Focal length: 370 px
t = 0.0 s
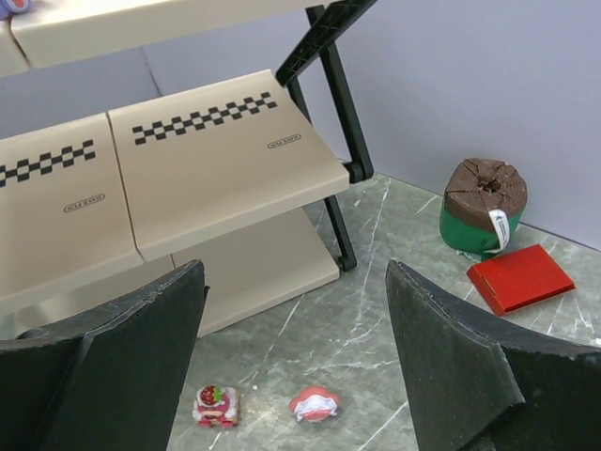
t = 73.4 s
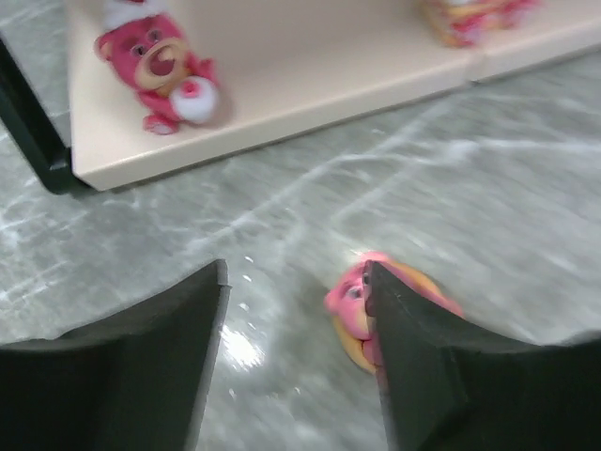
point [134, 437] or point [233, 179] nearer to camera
point [134, 437]
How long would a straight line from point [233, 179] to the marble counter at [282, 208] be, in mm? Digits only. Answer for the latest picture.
36
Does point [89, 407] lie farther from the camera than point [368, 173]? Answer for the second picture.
Nope.
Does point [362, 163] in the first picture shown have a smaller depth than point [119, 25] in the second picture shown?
Nope.
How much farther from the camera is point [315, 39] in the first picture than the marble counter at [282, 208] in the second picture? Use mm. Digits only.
185
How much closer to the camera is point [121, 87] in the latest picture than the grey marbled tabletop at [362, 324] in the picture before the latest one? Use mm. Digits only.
326
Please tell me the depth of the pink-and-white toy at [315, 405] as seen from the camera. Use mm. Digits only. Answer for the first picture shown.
424
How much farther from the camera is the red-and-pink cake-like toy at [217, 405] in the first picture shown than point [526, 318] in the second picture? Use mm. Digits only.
245
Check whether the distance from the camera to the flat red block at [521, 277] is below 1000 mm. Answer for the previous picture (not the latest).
Yep.
